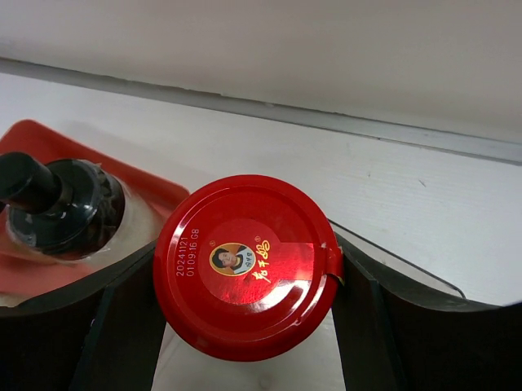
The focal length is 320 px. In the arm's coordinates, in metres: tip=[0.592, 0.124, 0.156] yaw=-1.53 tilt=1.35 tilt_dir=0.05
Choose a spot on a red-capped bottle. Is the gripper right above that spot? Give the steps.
Red-capped bottle: at (245, 265)
Where the gripper would land: (251, 239)
Gap right in the image ≈ 0.003 m
Gap up in the image ≈ -0.022 m
Image right, in the arm's axes = (cos(yaw), sin(yaw)) = (cos(-1.53), sin(-1.53)) = (0.041, -0.999)
Image up, in the arm's axes = (-sin(yaw), cos(yaw)) = (0.999, 0.041)
Move = gap right × image right + gap up × image up = 0.003 × (0.041, -0.999) + (-0.022) × (0.999, 0.041) = (-0.022, -0.004) m
Goal = tip + move = (0.592, 0.124) + (-0.022, -0.004) = (0.570, 0.120) m
Length of the move = √((-0.022)² + (-0.004)²) = 0.022 m
Lined up (within 0.02 m)? 0.022 ≥ 0.02, so no
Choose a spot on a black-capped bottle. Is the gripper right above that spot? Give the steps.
Black-capped bottle: at (59, 210)
Where the gripper would land: (251, 239)
Gap right in the image ≈ -0.101 m
Gap up in the image ≈ 0.021 m
Image right, in the arm's axes = (cos(yaw), sin(yaw)) = (cos(-1.53), sin(-1.53)) = (0.041, -0.999)
Image up, in the arm's axes = (-sin(yaw), cos(yaw)) = (0.999, 0.041)
Move = gap right × image right + gap up × image up = -0.101 × (0.041, -0.999) + 0.021 × (0.999, 0.041) = (0.017, 0.102) m
Goal = tip + move = (0.592, 0.124) + (0.017, 0.102) = (0.609, 0.226) m
Length of the move = √(0.017² + 0.102²) = 0.103 m
Lined up (within 0.02 m)? 0.103 ≥ 0.02, so no
